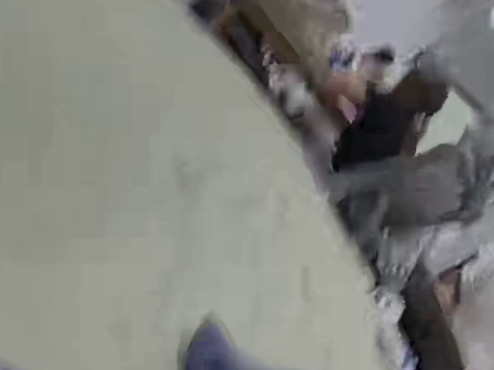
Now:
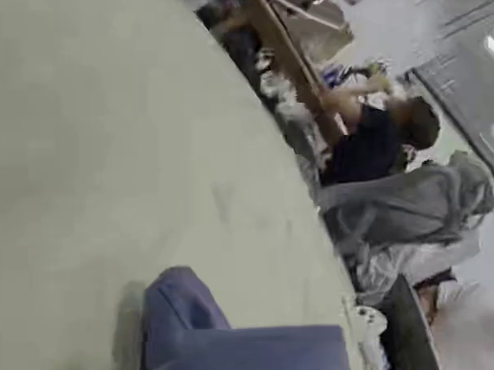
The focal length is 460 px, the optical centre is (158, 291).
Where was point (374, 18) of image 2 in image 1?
[377, 2]
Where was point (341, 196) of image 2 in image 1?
[353, 184]
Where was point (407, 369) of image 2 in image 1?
[432, 358]
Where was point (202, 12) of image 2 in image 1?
[195, 6]
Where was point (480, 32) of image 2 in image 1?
[485, 5]
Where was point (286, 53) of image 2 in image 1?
[284, 43]
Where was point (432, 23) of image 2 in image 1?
[435, 0]
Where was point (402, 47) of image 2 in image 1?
[407, 28]
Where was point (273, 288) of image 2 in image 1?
[254, 271]
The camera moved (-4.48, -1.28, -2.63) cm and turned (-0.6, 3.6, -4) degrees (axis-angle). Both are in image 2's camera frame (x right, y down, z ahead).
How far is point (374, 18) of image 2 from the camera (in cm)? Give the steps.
Same point in image 1: (377, 2)
Lens distortion: too large to triangulate
Depth by eye ~ 553.7 cm
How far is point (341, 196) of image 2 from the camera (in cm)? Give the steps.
Same point in image 1: (353, 184)
Lens distortion: too large to triangulate
Depth by eye ~ 154.4 cm
